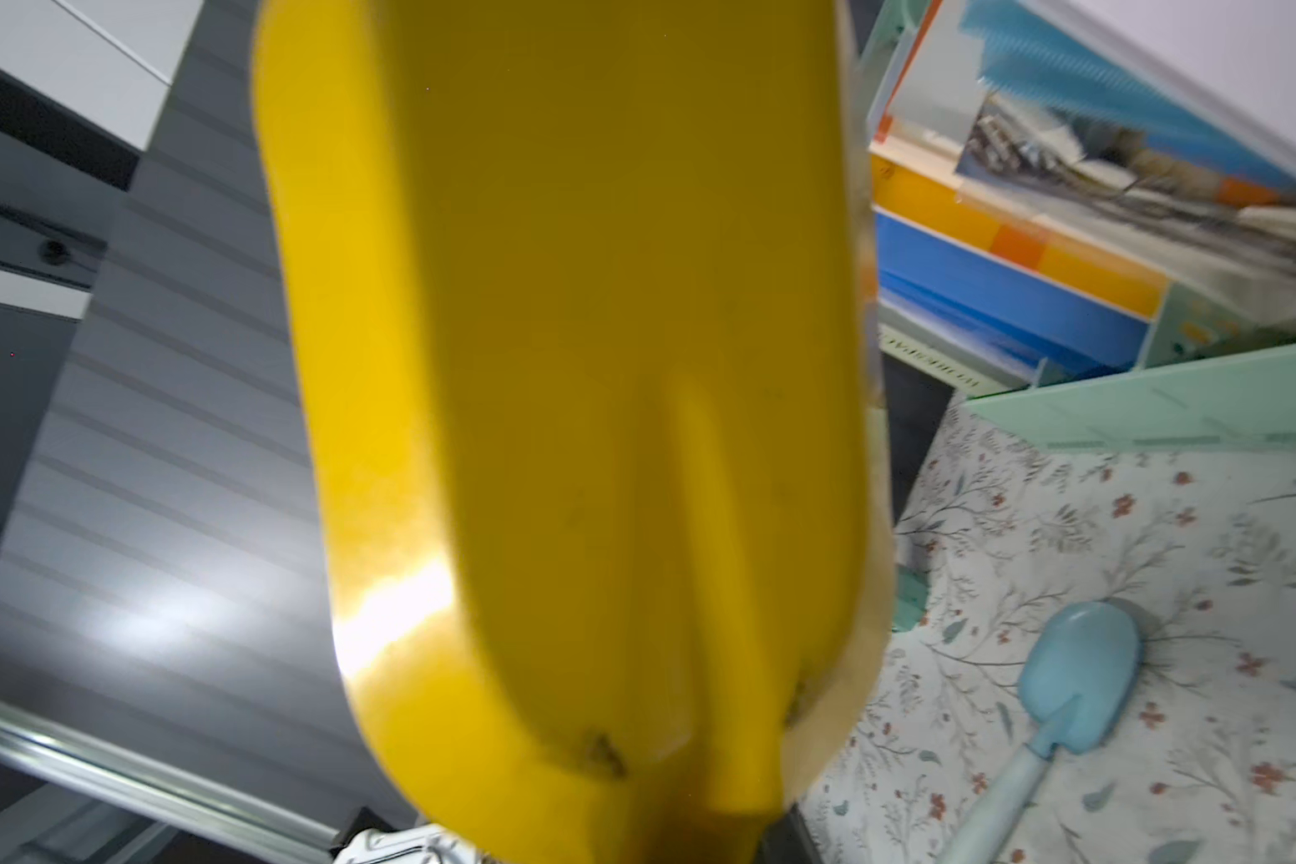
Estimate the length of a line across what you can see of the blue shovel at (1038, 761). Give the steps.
Real size ≈ 17.7 cm
Edge pixels: (993, 861), (1110, 604)
Apparent size = sqrt((1110 - 993)^2 + (861 - 604)^2) = 282 px
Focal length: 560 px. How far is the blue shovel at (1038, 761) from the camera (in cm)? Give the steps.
Depth = focal length * real size / apparent size = 560 * 17.7 / 282 = 35.1 cm
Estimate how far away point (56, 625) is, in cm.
61.4
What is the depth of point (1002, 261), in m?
0.355
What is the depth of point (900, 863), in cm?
45.0
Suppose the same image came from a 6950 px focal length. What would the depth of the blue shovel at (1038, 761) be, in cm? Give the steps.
Depth = focal length * real size / apparent size = 6950 * 17.7 / 282 = 436.2 cm
